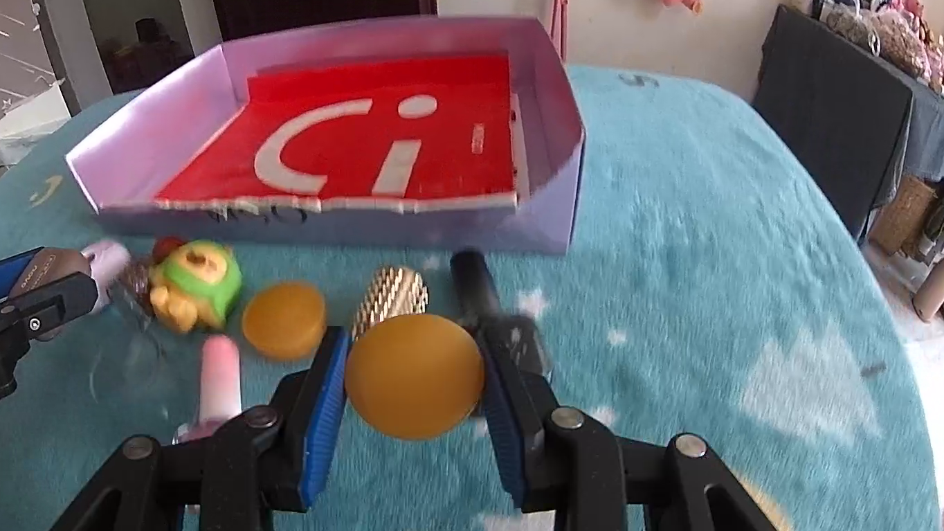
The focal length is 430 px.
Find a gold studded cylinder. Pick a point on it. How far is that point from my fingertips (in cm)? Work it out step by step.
Where the fingertips would meet: pixel (415, 347), depth ≈ 12.9 cm
Gold studded cylinder: pixel (396, 292), depth ≈ 16.3 cm
Ahead = object depth − fingertip depth = 16.3 − 12.9 = 3.4 cm
Right of the fingertips ≈ -0.7 cm
Down from the fingertips ≈ -1.2 cm
Total distance = √(ahead² + right² + down²) = √(3.4² + (-0.7)² + (-1.2)²) = 3.7 cm
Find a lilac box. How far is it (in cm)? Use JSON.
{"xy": [120, 167], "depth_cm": 26.0}
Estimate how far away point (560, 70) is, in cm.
21.3
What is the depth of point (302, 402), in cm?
7.9
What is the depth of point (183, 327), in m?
0.166
